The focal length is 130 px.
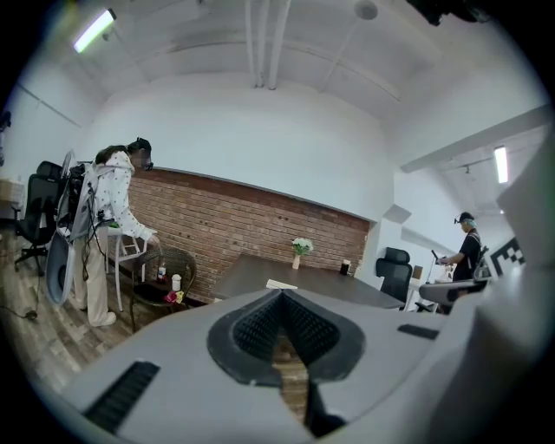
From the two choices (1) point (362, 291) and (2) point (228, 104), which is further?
(2) point (228, 104)

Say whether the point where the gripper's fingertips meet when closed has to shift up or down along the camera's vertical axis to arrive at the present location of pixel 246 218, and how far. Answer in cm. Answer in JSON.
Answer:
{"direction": "up", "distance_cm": 9.5}

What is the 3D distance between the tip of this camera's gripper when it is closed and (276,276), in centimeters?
80.9

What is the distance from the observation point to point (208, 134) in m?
1.122

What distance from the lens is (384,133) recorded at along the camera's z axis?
1417 millimetres

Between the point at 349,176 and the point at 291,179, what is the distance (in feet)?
2.137

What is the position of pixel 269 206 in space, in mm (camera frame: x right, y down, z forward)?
(-102, -156, 1311)

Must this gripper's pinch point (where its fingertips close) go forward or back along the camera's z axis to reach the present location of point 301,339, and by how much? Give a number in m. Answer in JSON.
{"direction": "back", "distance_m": 0.034}

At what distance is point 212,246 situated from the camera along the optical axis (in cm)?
122.2

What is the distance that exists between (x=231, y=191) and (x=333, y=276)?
4.240ft

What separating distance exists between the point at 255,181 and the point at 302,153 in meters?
0.564

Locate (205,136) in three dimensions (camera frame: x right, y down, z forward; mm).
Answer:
(-775, -897, 1117)

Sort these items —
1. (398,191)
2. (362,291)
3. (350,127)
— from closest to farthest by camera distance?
(362,291) → (398,191) → (350,127)

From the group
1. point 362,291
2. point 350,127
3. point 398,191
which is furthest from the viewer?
point 350,127

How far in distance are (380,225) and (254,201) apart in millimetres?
1425

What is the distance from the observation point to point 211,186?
1246mm

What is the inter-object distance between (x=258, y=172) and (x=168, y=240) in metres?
1.205

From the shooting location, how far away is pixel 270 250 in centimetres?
129.3

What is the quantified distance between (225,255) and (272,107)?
5.613 ft

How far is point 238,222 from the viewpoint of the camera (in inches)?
49.84

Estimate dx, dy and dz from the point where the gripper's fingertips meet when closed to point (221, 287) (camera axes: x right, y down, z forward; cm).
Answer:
(-26.9, 24.3, 41.9)

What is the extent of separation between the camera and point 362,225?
144.1cm

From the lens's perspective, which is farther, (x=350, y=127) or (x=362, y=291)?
(x=350, y=127)

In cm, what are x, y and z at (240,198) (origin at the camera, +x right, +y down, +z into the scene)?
(-39.0, -24.4, 128.0)

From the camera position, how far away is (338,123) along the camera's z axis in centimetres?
131.3

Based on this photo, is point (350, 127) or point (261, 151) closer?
point (261, 151)

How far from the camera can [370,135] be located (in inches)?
54.11
